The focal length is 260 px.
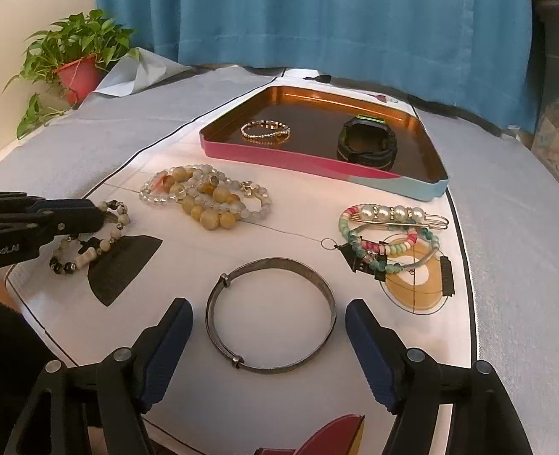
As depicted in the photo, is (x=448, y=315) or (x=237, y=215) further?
(x=237, y=215)

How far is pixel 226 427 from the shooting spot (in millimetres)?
81

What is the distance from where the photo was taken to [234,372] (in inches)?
3.95

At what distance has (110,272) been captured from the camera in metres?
0.14

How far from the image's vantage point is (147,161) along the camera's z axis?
239mm

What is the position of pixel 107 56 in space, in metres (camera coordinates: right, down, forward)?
(-0.424, -0.435, 0.435)

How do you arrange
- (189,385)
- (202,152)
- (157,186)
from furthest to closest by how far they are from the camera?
(202,152) > (157,186) > (189,385)

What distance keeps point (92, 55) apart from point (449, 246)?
0.82 m

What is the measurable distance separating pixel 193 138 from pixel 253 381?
0.867 ft

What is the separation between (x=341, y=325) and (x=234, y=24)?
742 mm

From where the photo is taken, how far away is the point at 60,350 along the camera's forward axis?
9.3cm

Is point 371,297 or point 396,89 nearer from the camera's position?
point 371,297

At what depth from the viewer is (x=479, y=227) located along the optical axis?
0.18 metres

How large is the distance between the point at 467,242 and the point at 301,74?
0.59m

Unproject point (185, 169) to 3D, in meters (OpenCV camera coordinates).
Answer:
(-0.078, -0.048, 0.202)

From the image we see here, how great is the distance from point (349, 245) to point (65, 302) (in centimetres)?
18.5

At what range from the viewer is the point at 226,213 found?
167 mm

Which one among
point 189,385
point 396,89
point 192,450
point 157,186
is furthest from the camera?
point 396,89

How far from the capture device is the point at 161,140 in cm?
28.2

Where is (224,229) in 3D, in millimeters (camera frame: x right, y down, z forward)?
(-36, 1, 167)

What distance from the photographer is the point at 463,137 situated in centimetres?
36.3

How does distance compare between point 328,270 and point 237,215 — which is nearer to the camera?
point 328,270
